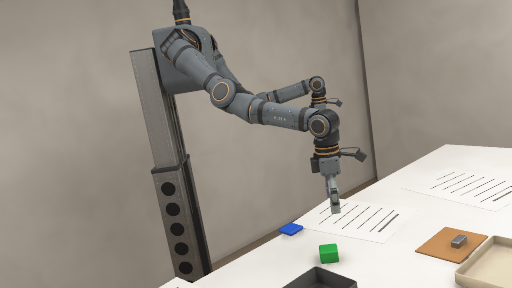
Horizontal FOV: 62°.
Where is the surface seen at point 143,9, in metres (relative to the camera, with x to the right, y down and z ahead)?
(-0.643, -0.769, 2.429)

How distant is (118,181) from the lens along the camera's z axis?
239.5 cm

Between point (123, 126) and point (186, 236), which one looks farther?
point (123, 126)

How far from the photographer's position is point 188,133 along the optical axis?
8.747 ft

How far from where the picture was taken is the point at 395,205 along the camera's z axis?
144.5 centimetres

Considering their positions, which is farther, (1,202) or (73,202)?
(73,202)

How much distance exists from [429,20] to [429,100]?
23.57 inches

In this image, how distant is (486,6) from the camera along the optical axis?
2813mm

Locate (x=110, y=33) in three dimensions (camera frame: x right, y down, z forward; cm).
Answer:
(-79.3, -60.3, 231.6)

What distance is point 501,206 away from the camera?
130.0cm

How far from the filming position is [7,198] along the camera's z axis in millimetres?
2047

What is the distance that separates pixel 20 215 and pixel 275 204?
67.09 inches

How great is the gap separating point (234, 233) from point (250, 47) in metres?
1.294

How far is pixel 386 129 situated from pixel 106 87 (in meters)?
2.362

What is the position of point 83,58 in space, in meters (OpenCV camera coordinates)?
(-0.907, -0.450, 2.234)

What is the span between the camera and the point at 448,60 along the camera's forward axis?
3.097 meters

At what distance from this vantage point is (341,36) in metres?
3.548

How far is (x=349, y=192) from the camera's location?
3693mm

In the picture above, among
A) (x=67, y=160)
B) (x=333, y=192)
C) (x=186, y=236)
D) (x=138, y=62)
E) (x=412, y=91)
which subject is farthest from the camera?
(x=412, y=91)

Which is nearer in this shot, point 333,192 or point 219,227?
point 333,192

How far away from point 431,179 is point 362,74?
2.286 m

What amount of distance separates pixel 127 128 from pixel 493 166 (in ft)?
5.992

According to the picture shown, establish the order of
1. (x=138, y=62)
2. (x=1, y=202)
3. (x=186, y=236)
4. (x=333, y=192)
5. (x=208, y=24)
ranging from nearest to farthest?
(x=333, y=192) → (x=138, y=62) → (x=186, y=236) → (x=1, y=202) → (x=208, y=24)
